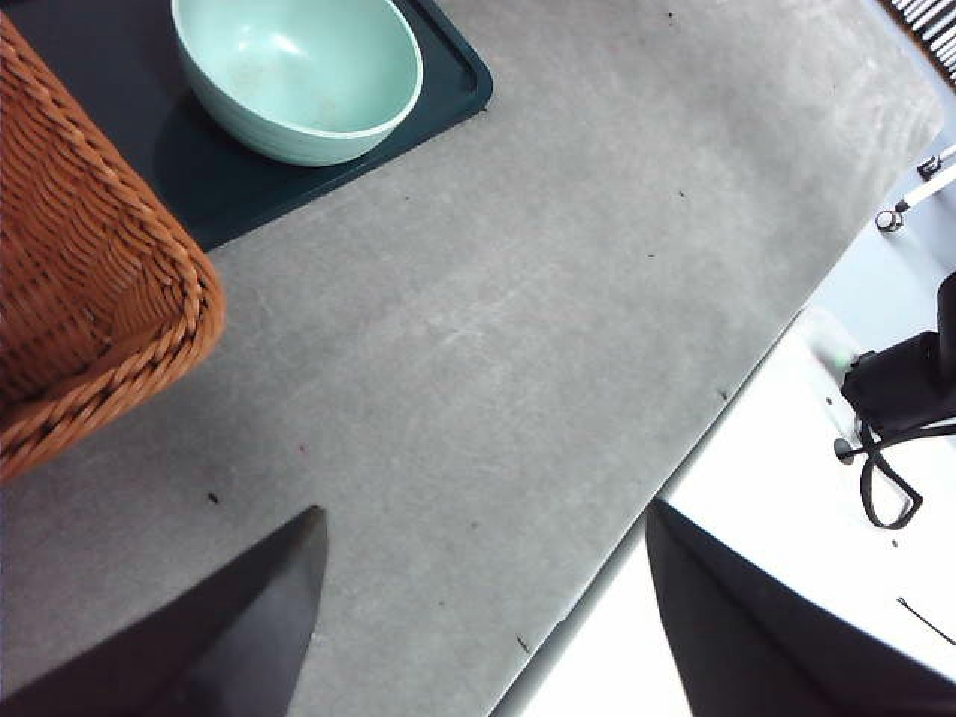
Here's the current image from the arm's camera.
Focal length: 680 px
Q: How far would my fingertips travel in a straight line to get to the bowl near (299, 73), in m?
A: 0.349 m
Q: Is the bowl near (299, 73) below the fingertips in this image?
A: no
